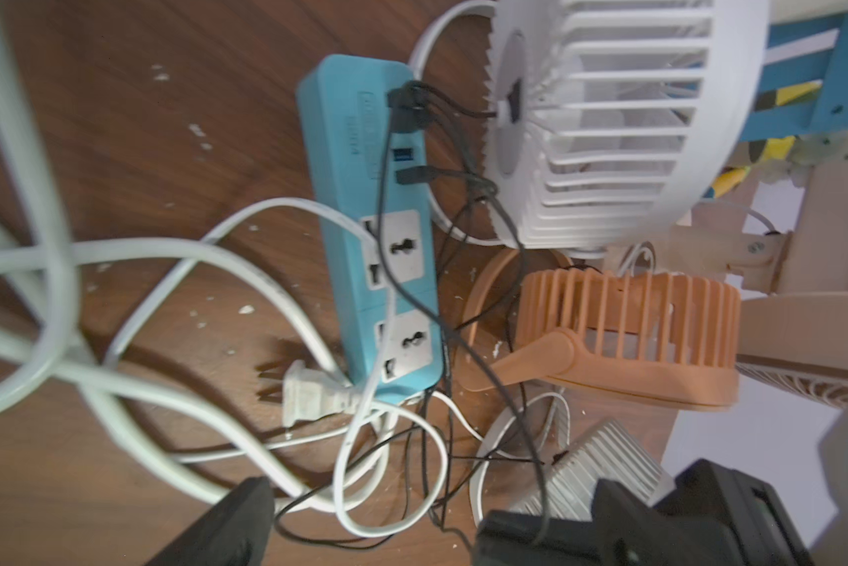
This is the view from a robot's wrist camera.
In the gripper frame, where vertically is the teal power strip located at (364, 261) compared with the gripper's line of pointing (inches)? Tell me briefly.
The teal power strip located at (364, 261) is 0.7 inches up.

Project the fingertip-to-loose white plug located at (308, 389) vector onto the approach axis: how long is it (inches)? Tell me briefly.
That'd be 2.6 inches.

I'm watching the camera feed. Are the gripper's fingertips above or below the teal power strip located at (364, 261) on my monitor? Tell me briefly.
The gripper's fingertips appear below the teal power strip located at (364, 261) in the photo.

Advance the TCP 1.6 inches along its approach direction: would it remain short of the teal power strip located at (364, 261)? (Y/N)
Y

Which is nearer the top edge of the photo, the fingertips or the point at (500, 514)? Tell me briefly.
The fingertips are nearer the top of the photo than the point at (500, 514).

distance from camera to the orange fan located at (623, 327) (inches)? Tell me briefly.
Its depth is about 6.8 inches.

